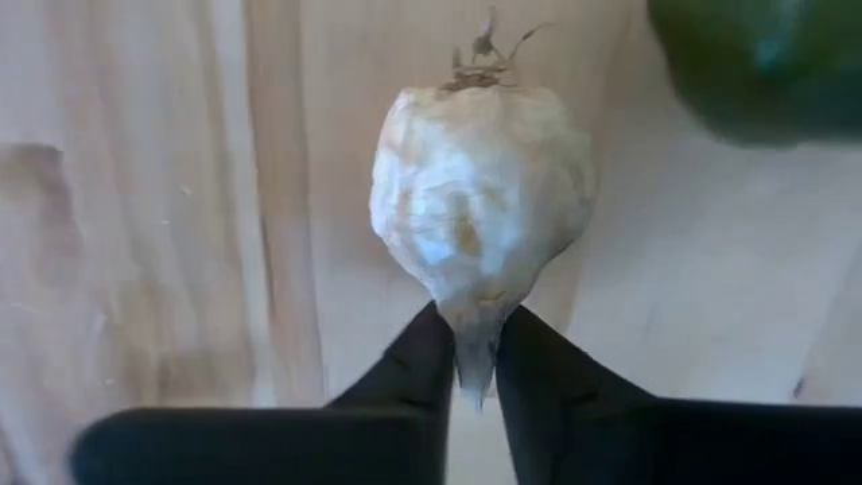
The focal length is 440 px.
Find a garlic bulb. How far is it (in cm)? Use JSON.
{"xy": [477, 189], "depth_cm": 8.1}
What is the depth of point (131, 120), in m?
0.099
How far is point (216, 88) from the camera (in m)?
0.098
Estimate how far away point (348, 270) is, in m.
0.118
